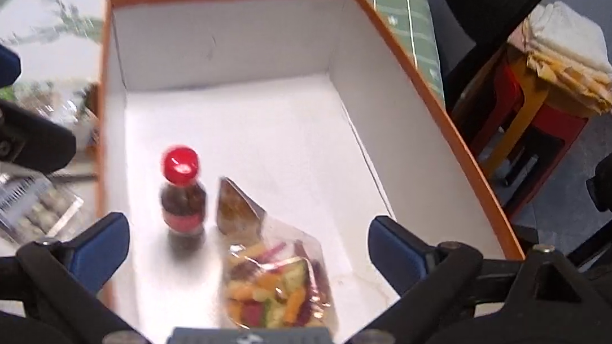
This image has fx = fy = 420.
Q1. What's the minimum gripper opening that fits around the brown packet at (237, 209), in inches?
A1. Around 1.2 inches.

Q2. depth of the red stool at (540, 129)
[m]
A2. Around 0.839 meters.

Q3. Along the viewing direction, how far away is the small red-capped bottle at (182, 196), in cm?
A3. Around 24.7 centimeters.

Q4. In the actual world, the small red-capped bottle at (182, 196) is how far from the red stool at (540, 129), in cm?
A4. Around 93.8 centimeters.

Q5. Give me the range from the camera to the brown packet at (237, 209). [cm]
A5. Around 25.2 centimeters.

